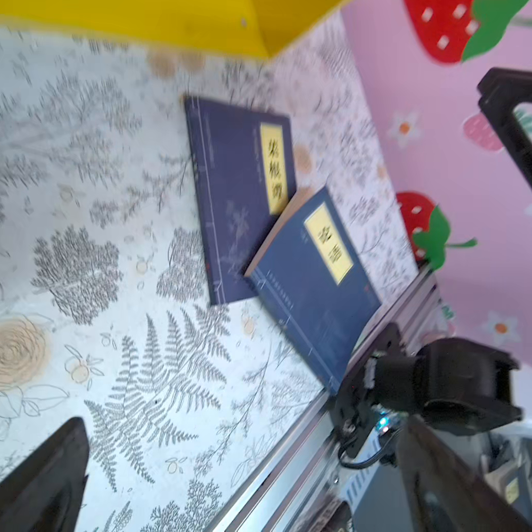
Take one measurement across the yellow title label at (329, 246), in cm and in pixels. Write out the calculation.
Actual size ≈ 8.5 cm
Edge pixels: (313, 211), (344, 276)
Size in the image = sqrt((344 - 313)^2 + (276 - 211)^2) = 72 px
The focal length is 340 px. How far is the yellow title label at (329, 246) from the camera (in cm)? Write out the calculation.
Distance = focal length * actual size / size in the image = 340 * 8.5 / 72 = 40.1 cm
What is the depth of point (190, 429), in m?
0.275
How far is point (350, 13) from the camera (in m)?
0.630
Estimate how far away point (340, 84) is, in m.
0.551
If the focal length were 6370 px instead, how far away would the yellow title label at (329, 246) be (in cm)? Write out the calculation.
Distance = focal length * actual size / size in the image = 6370 * 8.5 / 72 = 752.0 cm
